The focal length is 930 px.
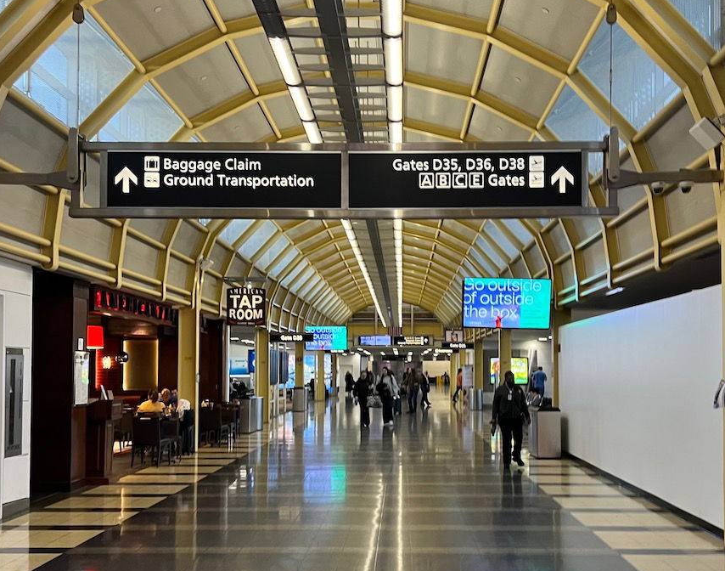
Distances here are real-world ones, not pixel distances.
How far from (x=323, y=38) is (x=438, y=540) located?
193 inches

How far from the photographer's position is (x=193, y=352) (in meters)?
19.4

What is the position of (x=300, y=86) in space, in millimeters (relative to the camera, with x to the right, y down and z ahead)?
(-673, -2176, 10182)

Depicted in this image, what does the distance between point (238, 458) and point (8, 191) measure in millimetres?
8547

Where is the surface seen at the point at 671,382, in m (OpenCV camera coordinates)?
(3.66, 1.15, 10.97)

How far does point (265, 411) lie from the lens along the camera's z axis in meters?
27.8

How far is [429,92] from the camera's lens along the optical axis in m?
14.4

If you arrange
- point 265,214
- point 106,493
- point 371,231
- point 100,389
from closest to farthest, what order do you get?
1. point 265,214
2. point 106,493
3. point 100,389
4. point 371,231

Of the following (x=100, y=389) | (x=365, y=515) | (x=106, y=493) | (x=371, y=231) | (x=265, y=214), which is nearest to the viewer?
(x=265, y=214)

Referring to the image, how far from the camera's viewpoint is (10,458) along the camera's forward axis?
11.1 m

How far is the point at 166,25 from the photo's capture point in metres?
11.0

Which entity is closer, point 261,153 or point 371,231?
point 261,153

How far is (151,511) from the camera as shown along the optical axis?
11.1 meters

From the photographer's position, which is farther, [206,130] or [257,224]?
[257,224]

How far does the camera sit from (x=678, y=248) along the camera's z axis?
35.5ft

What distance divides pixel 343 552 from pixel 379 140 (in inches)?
321

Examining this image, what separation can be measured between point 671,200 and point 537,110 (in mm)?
3148

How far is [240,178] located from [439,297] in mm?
39104

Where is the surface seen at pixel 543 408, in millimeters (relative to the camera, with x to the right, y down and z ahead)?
(3419, 2314, 17534)

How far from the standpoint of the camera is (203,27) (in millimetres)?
11513

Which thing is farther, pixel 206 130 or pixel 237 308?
pixel 237 308

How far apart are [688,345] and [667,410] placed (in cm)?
118

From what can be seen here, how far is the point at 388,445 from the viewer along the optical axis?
2019 cm
